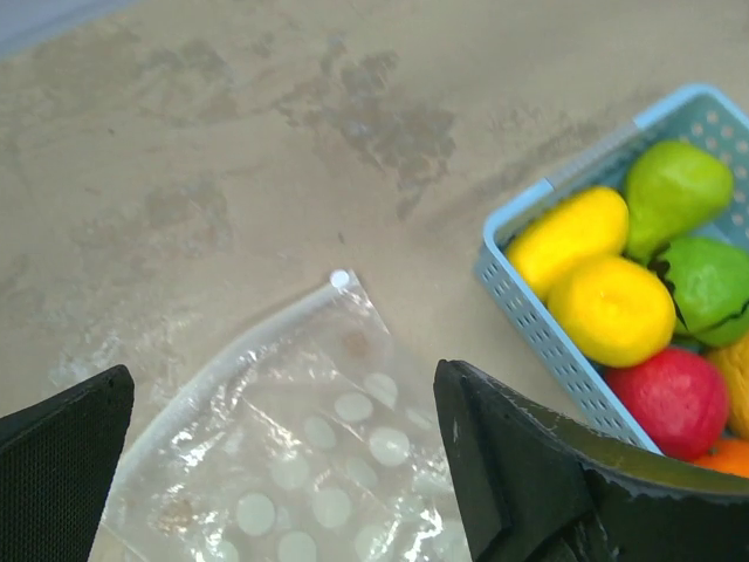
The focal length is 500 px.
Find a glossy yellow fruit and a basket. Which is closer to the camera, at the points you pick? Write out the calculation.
Glossy yellow fruit: pixel (611, 309), depth ≈ 32.4 cm
Basket: pixel (698, 117), depth ≈ 38.0 cm
Compare the depths: 32.4 < 38.0
Closer: glossy yellow fruit
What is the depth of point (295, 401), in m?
0.41
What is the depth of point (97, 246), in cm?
45.6
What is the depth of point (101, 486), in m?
0.11
